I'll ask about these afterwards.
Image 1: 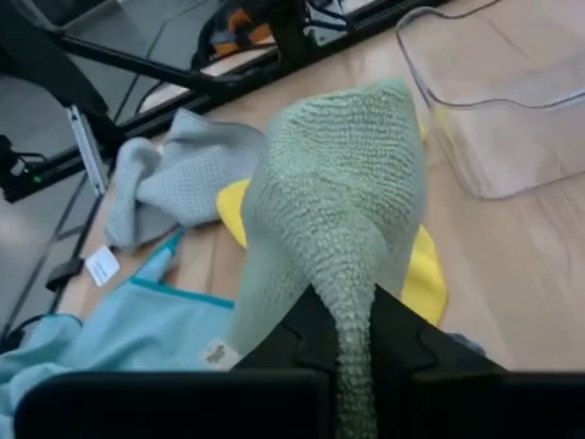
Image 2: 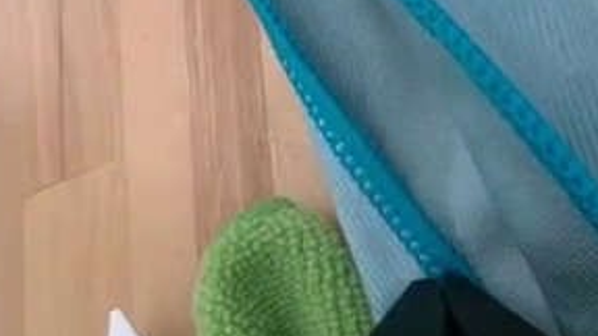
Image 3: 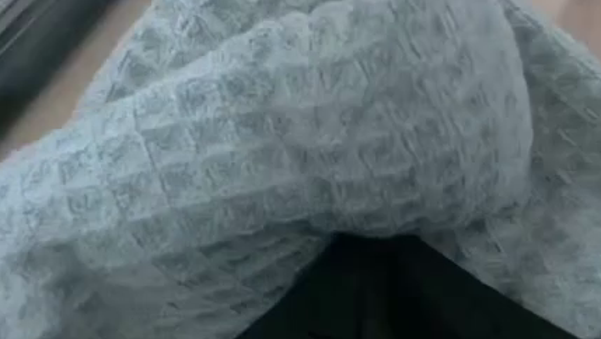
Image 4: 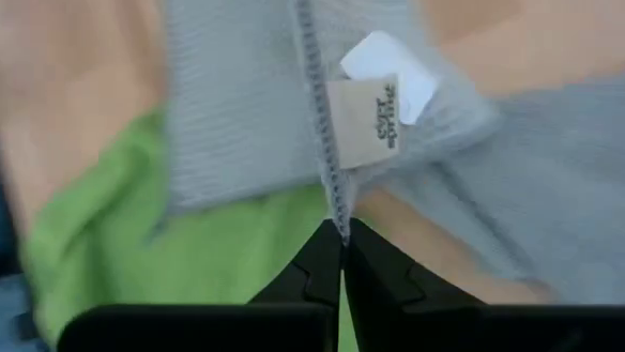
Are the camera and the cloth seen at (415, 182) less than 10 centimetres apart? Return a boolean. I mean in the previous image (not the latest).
True
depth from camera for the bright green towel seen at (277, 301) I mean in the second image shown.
About 11.7 centimetres.
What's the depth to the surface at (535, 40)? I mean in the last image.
About 19.3 centimetres.
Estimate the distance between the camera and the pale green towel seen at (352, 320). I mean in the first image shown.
About 7.9 centimetres.
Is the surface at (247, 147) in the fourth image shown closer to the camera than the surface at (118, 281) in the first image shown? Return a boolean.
True
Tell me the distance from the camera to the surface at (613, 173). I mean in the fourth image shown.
About 16.2 centimetres.
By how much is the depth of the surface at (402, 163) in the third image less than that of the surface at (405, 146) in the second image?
2.8 centimetres.
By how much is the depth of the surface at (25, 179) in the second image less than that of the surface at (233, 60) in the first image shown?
58.5 centimetres.
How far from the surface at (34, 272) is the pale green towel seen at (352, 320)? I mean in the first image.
About 263.9 centimetres.
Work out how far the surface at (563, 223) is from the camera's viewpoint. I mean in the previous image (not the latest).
About 9.4 centimetres.
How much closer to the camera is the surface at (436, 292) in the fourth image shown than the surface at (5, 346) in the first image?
36.6 centimetres.
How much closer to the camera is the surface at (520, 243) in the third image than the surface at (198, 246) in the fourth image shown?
14.0 centimetres.
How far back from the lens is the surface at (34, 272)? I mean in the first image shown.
About 224.7 centimetres.
